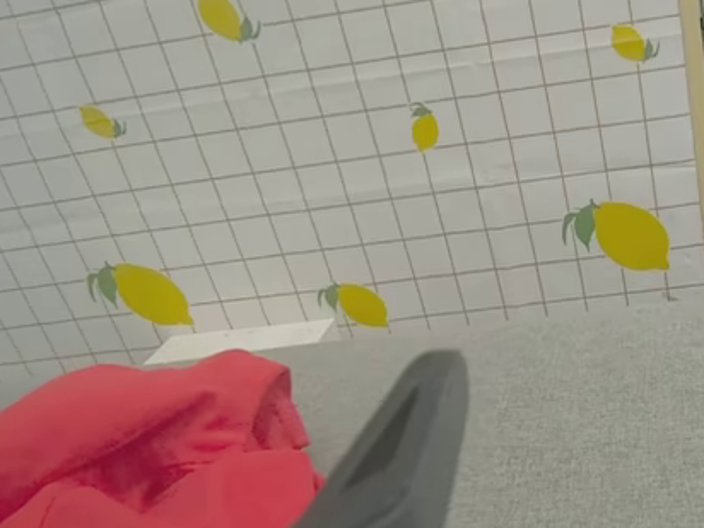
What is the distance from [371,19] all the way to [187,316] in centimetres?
44.6

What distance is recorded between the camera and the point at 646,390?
0.350m

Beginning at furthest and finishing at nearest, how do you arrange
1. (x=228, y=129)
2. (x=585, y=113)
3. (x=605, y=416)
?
(x=228, y=129)
(x=585, y=113)
(x=605, y=416)

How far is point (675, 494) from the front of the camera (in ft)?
0.918

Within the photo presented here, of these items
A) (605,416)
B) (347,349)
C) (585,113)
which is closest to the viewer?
(605,416)

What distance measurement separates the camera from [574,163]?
89.0cm

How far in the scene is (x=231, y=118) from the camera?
99.8cm

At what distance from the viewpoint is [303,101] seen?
0.963 m

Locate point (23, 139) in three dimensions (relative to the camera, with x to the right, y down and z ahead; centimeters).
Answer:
(-35.1, -13.7, 108.9)

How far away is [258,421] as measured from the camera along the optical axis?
340mm

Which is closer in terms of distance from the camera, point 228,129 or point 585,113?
point 585,113

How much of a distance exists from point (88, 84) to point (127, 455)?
789 mm

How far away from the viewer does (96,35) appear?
100.5cm

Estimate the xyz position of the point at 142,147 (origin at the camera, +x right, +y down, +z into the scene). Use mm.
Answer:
(-219, -127, 1048)

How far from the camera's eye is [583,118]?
0.868m

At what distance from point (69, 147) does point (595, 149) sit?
591 mm

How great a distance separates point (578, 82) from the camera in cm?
85.5

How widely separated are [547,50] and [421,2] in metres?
0.135

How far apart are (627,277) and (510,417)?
0.615 meters

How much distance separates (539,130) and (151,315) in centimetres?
54.4

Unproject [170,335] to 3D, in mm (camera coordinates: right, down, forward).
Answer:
(-213, 91, 1152)

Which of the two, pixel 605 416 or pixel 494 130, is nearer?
pixel 605 416
